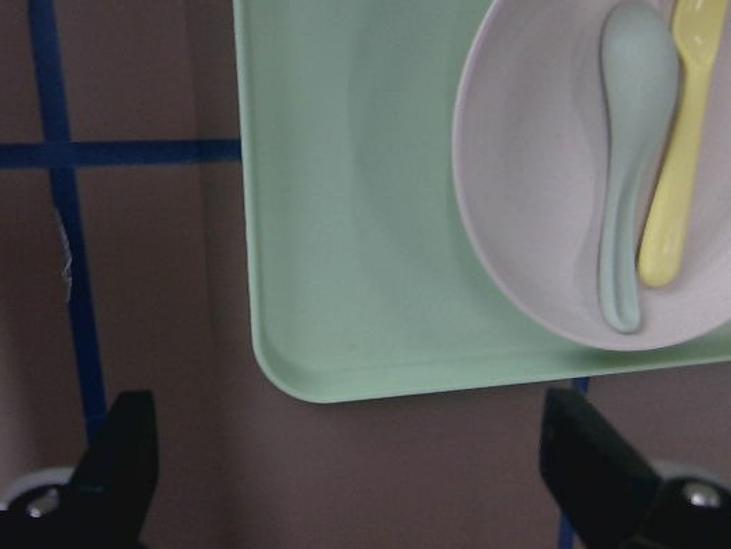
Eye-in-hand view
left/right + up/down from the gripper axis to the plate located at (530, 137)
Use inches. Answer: It's 3.4 inches to the right and 2.4 inches up in the gripper's frame.
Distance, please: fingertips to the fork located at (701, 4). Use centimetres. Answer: 25.4 centimetres away.
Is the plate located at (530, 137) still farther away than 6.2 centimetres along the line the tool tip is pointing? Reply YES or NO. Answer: YES
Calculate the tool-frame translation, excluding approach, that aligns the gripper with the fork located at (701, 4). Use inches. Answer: In the gripper's own frame, pointing the fingers straight at the fork located at (701, 4) calls for a shift of 6.4 inches to the right and 4.7 inches up.
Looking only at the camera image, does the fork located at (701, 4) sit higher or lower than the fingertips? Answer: In the camera image, the fork located at (701, 4) appears higher than the fingertips.
